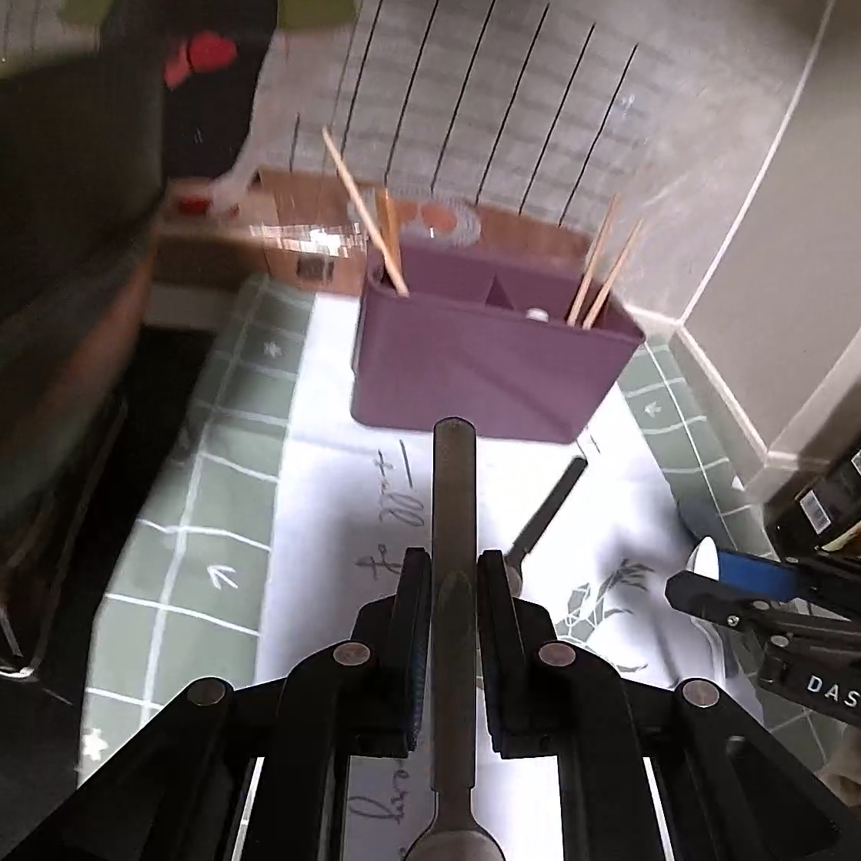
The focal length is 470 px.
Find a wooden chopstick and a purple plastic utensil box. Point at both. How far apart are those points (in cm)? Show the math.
Wooden chopstick: at (348, 181), depth: about 27.0 cm
Purple plastic utensil box: at (458, 348), depth: about 27.5 cm
Difference in the image plane: about 13.3 cm
Depth difference = 27.5 - 27.0 = 0.5 cm
Straight-line distance = sqrt(difference in the image plane^2 + depth difference^2) = sqrt(13.3^2 + 0.5^2) = 13.3 cm
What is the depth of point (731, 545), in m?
0.329
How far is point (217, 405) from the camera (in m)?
0.274
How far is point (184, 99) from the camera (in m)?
0.263
